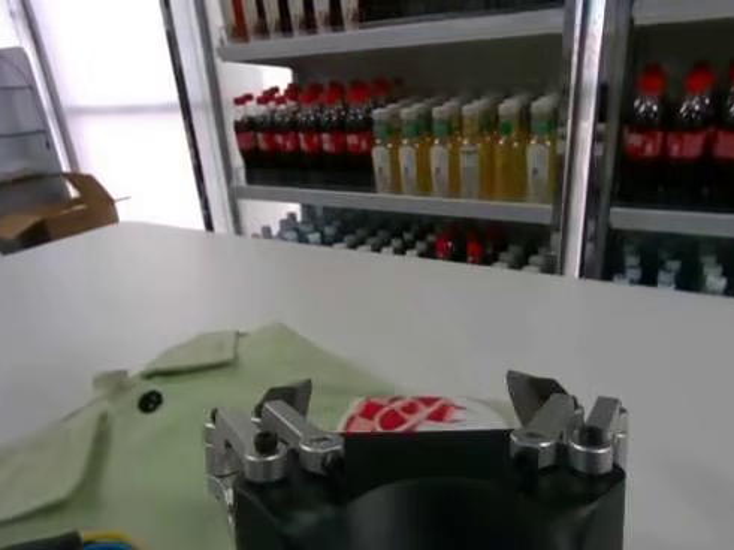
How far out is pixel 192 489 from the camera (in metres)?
0.283

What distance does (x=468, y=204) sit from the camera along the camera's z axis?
1050 millimetres

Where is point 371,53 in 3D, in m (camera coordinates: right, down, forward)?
(0.015, -0.631, 1.414)

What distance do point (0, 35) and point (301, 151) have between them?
97.50 inches

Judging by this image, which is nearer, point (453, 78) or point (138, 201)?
point (453, 78)

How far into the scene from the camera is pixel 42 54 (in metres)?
2.680

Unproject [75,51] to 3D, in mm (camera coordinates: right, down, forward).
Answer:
(-1442, -1109, 2558)

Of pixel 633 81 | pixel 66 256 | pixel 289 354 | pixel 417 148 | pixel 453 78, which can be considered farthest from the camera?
pixel 453 78

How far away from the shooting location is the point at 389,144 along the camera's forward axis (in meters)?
1.141

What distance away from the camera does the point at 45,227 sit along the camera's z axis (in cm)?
251.7

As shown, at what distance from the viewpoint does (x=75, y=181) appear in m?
2.779

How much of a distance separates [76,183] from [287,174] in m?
1.995

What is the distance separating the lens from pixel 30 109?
2.876 metres

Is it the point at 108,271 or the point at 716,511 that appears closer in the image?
the point at 716,511

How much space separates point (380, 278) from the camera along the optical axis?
0.542m

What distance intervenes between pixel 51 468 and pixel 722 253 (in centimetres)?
116.8

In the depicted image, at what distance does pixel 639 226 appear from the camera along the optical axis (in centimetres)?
89.3

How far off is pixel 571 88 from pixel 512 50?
1.671ft

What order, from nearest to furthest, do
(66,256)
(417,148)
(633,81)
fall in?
(66,256), (633,81), (417,148)

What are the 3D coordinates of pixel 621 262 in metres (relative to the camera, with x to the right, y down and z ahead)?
(0.568, -0.029, 1.069)

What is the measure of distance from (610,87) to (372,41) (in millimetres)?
494

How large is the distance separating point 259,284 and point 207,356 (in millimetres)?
153

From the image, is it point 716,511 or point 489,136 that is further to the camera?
point 489,136
